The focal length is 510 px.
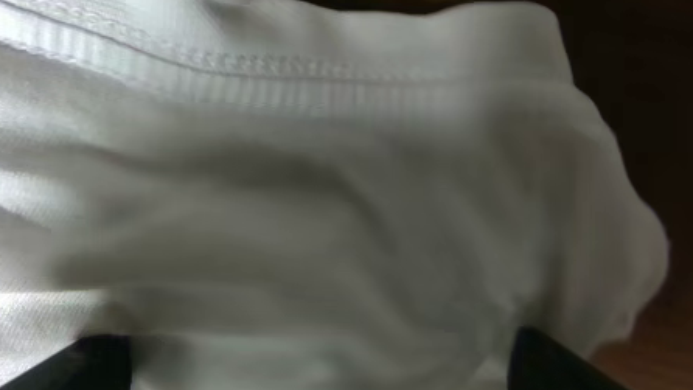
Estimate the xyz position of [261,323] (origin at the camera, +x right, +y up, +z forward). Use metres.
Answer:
(-0.018, -0.027, 0.105)

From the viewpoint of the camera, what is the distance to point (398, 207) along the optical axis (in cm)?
10.4

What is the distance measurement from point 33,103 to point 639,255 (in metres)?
0.13

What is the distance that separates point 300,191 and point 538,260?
0.05 m

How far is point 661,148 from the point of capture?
0.11 meters

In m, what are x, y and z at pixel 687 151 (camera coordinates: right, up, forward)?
(0.071, 0.009, 0.109)

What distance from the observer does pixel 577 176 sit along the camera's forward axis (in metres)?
0.10

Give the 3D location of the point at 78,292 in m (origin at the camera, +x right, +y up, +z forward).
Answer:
(-0.054, -0.020, 0.099)

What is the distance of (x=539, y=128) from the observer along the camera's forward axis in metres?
0.10

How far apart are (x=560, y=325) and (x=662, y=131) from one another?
0.151 ft

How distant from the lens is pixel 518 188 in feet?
0.34

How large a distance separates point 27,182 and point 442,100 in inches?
3.33

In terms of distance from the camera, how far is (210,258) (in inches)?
4.00

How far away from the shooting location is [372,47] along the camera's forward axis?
99 millimetres

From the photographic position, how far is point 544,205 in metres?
0.10

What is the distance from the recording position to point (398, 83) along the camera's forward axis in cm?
10.0

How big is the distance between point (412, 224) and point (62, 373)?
67 mm
